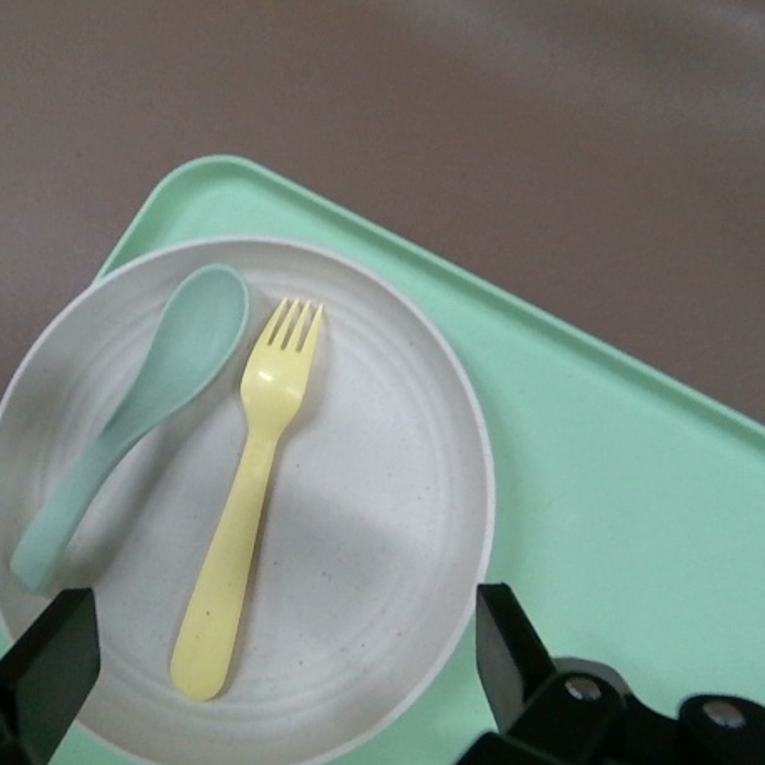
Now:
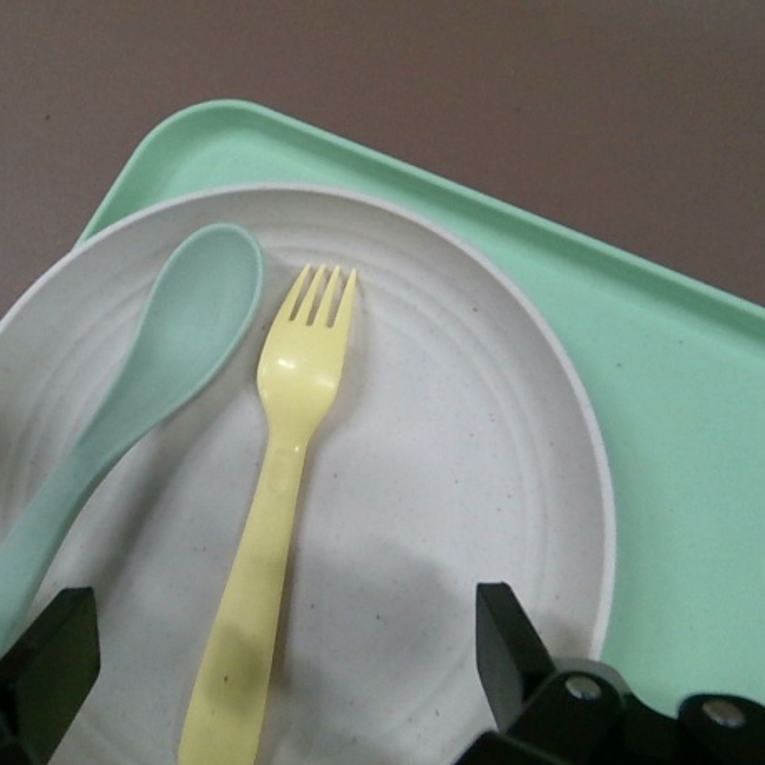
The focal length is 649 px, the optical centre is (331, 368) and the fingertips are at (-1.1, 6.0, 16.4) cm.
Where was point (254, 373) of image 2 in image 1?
[239, 383]
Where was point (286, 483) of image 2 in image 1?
[259, 470]
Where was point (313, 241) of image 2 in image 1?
[290, 280]
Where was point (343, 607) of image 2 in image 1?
[298, 565]
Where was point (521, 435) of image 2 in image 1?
[439, 442]
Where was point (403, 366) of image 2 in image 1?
[355, 383]
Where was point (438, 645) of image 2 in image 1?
[367, 596]
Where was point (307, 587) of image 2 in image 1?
[272, 548]
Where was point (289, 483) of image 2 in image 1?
[262, 470]
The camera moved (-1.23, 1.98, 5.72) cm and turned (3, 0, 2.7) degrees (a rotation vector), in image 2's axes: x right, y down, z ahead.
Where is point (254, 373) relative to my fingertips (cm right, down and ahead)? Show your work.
Match in image 1: (239, 383)
Lens distortion: small
With the camera's turn undone = (239, 383) rotated by (-3, 0, -2.7) degrees = (240, 421)
Disparity in y = 421 − 373 = 48 px
Pixels from centre = 421 − 368 = 53 px
Depth = (focal length × move down − pixels from centre × move ahead) ÷ disparity = (649 × 1.98 − 53 × 5.72) ÷ 48 = (1285.02 − 303.16) ÷ 48 = 981.86 ÷ 48 = 20.5 cm
Right of the camera = (x − centre x) × depth ÷ focal length = (254 − 331) × 20.5 ÷ 649 = -2.4 cm
Down from the camera = (y − centre y) × depth ÷ focal length = (373 − 368) × 20.5 ÷ 649 = 0.2 cm
From the fingertips = (right, down, depth) − fingertips = (-2.4, 0.2, 20.5) − (-1.1, 6.0, 16.4) = (-1.3, -5.8, 4.1) cm
Is that point where the fingertips would close? no
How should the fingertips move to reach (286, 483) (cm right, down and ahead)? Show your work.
Match in image 1: (259, 470)
Lens distortion: small
With the camera's turn undone = (259, 470) rotated by (-3, 0, -2.7) degrees = (264, 508)
Disparity in y = 508 − 483 = 25 px
Pixels from centre = 508 − 368 = 140 px
Depth = (focal length × move down − pixels from centre × move ahead) ÷ disparity = (649 × 1.98 − 140 × 5.72) ÷ 25 = (1285.02 − 800.8) ÷ 25 = 484.22 ÷ 25 = 19.4 cm
Right of the camera = (x − centre x) × depth ÷ focal length = (286 − 331) × 19.4 ÷ 649 = -1.3 cm
Down from the camera = (y − centre y) × depth ÷ focal length = (483 − 368) × 19.4 ÷ 649 = 3.4 cm
From the fingertips = (right, down, depth) − fingertips = (-1.3, 3.4, 19.4) − (-1.1, 6.0, 16.4) = (-0.2, -2.6, 3.0) cm
Is that point where the fingertips would close? no
